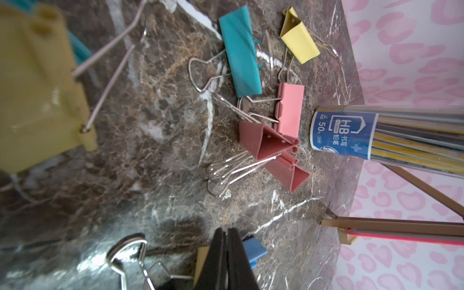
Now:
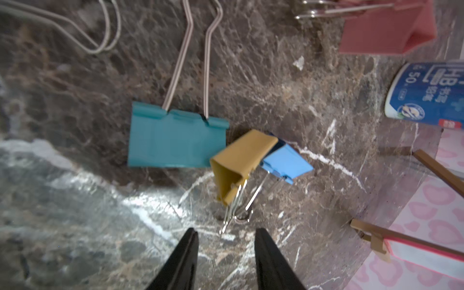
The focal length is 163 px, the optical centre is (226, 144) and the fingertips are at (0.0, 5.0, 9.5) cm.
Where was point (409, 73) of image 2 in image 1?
[319, 122]
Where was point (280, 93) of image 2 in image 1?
[220, 224]
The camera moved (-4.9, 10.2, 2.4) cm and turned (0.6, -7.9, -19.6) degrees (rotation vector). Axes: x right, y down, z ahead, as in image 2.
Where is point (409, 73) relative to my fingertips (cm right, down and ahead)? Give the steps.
Same point in image 1: (319, 122)
Lens distortion: small
Without the rotation = (319, 122) rotated by (-0.6, 7.9, 19.6) degrees = (353, 161)
Disparity in y = 161 - 73 = 88 px
Pixels from centre = 161 - 144 = 17 px
Depth = (focal length * move down - pixels from centre * move ahead) / disparity = (163 * 10.2 - 17 * 2.4) / 88 = (1662.6 - 40.8) / 88 = 1621.8 / 88 = 18.4 cm
Right of the camera: about 20.8 cm
Down from the camera: about -7.6 cm
From the fingertips = (right, down, depth) - fingertips = (20.8, -7.6, 18.4) - (0.0, 5.0, 9.5) = (20.8, -12.6, 8.9) cm
If I closed now, would that point be between the fingertips? no
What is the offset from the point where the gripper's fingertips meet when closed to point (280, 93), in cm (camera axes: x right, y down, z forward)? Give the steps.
Same point in image 1: (220, 224)
Lens distortion: small
Without the rotation = (220, 224) rotated by (-0.6, 7.9, 19.6) degrees = (215, 223)
Disparity in y = 223 - 93 = 130 px
Pixels from centre = 223 - 144 = 79 px
Depth = (focal length * move down - pixels from centre * move ahead) / disparity = (163 * 10.2 - 79 * 2.4) / 130 = (1662.6 - 189.6) / 130 = 1473 / 130 = 11.3 cm
Right of the camera: about 3.7 cm
Down from the camera: about -3.3 cm
From the fingertips = (right, down, depth) - fingertips = (3.7, -3.3, 11.3) - (0.0, 5.0, 9.5) = (3.7, -8.3, 1.8) cm
If I closed now, would that point be between the fingertips? no
